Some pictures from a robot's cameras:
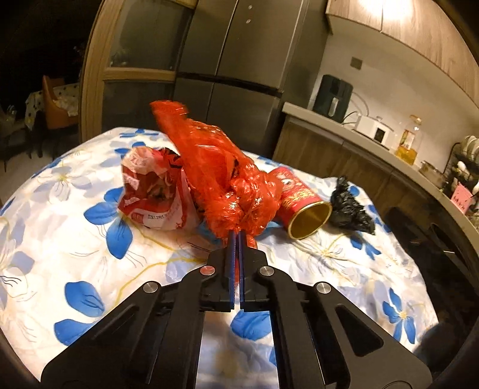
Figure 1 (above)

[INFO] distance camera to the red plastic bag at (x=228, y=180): 139 millimetres
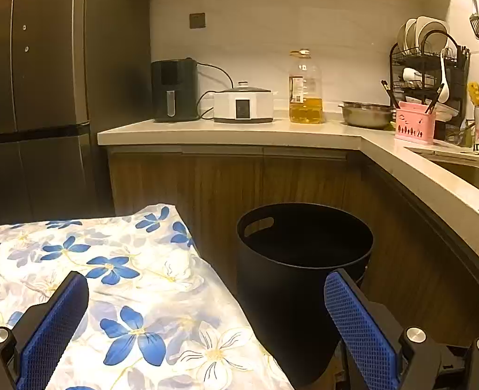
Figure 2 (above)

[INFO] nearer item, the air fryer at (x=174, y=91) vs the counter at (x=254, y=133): the counter
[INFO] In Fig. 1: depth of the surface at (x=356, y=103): 1012 millimetres
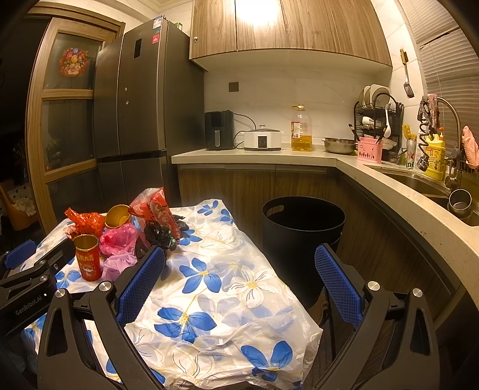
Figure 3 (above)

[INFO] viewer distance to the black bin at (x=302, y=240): 365 millimetres
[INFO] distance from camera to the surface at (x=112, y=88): 909 millimetres
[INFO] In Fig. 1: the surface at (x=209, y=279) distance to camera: 72 millimetres
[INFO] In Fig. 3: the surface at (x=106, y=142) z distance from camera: 1060 millimetres
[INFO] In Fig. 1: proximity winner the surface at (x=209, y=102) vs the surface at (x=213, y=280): the surface at (x=213, y=280)
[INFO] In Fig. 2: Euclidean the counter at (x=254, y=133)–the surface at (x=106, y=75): 662 millimetres
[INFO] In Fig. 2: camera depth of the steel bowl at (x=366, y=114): 1181 millimetres
